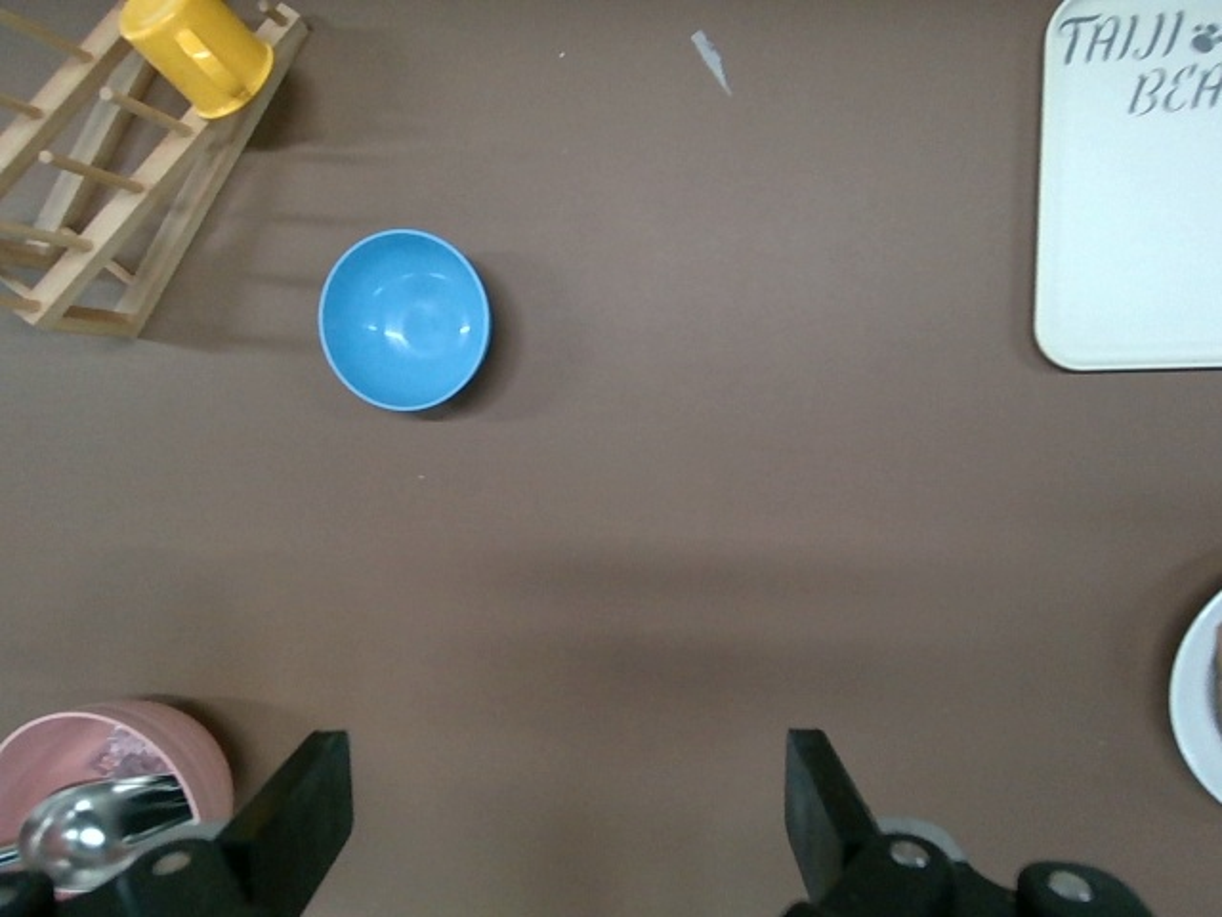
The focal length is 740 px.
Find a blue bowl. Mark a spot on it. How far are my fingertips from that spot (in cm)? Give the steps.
Where the fingertips would meet: at (570, 746), depth ≈ 16.4 cm
Blue bowl: at (405, 319), depth ≈ 59.3 cm
Forward = object depth - fingertip depth = 59.3 - 16.4 = 42.9 cm
Right of the fingertips ≈ -16.0 cm
Down from the fingertips ≈ -18.0 cm
Straight-line distance = √(forward² + right² + down²) = √(42.9² + (-16.0)² + (-18.0)²) = 49.2 cm
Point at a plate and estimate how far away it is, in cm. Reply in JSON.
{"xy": [1194, 673], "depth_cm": 52.9}
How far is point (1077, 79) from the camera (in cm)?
51.6
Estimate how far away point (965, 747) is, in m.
0.582
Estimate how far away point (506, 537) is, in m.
0.616
